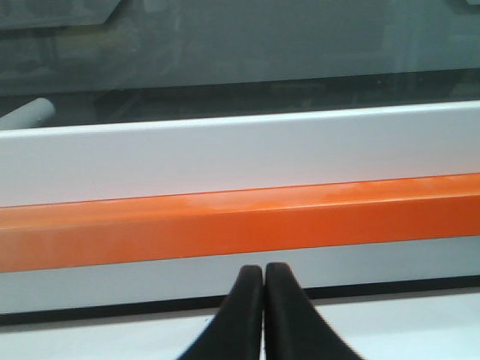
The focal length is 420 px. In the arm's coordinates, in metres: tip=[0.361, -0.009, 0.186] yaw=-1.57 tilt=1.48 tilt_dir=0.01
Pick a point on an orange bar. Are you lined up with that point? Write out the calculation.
Orange bar: at (274, 218)
Where the gripper would land if lowered straight down: below the picture
Error right in the picture ~ 0.004 m
Error up in the picture ~ 0.071 m
Picture right, in the arm's axes = (cos(yaw), sin(yaw)) = (cos(-1.57), sin(-1.57)) = (0.001, -1.000)
Picture up, in the arm's axes = (-sin(yaw), cos(yaw)) = (1.000, 0.001)
Move = error right * picture right + error up * picture up = 0.004 * (0.001, -1.000) + 0.071 * (1.000, 0.001) = (0.071, -0.004) m
Target = tip + move = (0.361, -0.009) + (0.071, -0.004) = (0.432, -0.013) m
Length of the move = sqrt(0.071**2 + (-0.004)**2) = 0.071 m
Lined up (within 0.02 m)? 0.071 >= 0.02, so no
